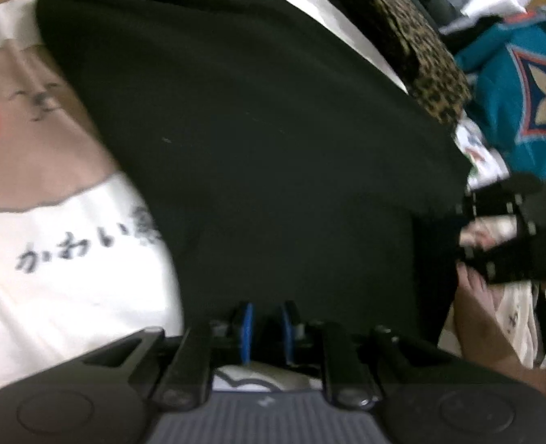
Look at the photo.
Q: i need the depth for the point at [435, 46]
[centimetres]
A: 41.5 cm.
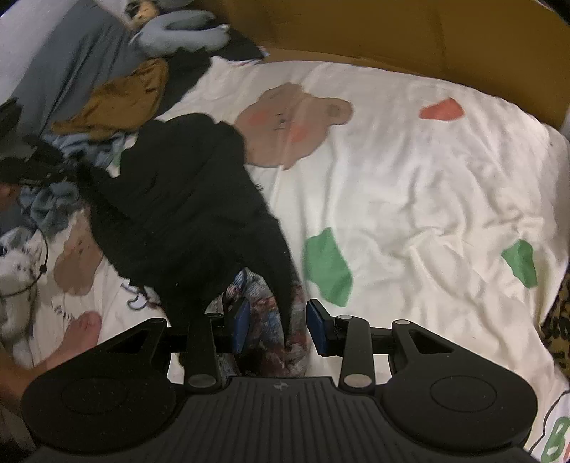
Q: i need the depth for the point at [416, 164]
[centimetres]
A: 27.8 cm.
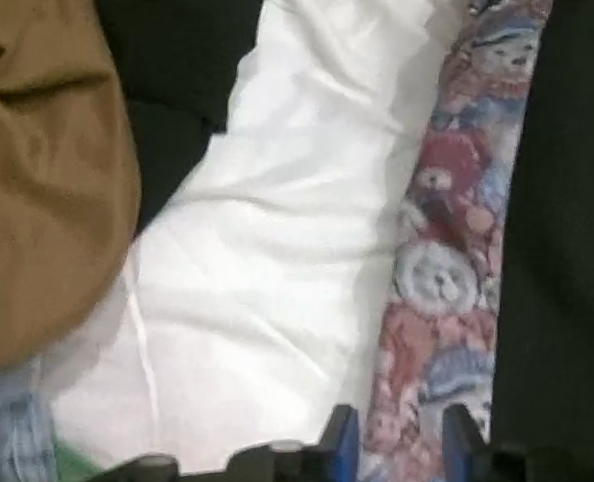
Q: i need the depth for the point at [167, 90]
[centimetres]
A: 29.1 cm.
